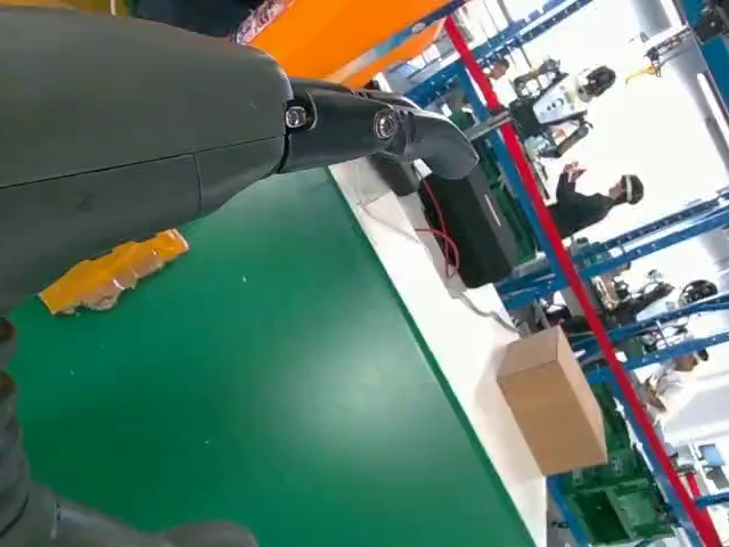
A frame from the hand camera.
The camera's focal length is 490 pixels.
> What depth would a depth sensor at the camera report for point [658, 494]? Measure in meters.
2.50 m
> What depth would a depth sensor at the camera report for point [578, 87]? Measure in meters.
3.48 m
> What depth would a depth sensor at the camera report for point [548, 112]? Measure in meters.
3.57 m
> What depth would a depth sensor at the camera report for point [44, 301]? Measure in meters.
0.26 m
